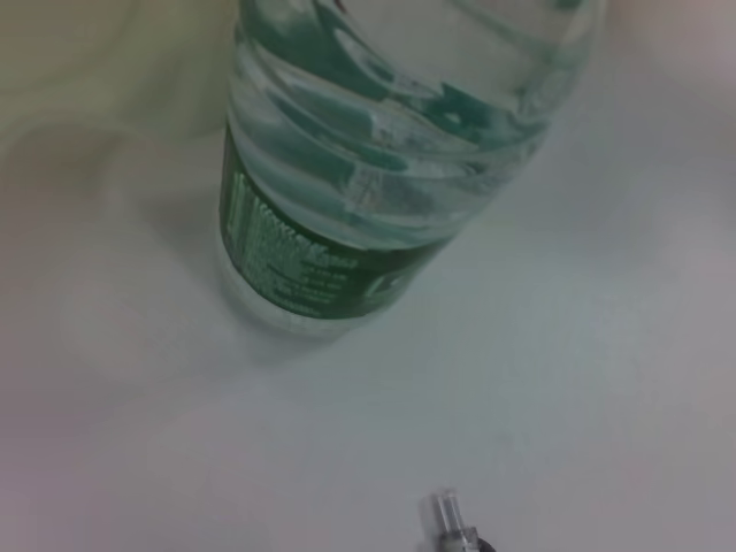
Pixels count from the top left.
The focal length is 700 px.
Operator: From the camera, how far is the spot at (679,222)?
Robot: I'd estimate 26.0 cm.
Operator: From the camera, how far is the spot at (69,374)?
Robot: I'd estimate 19.6 cm.
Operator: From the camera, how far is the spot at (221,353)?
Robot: I'd estimate 20.7 cm.
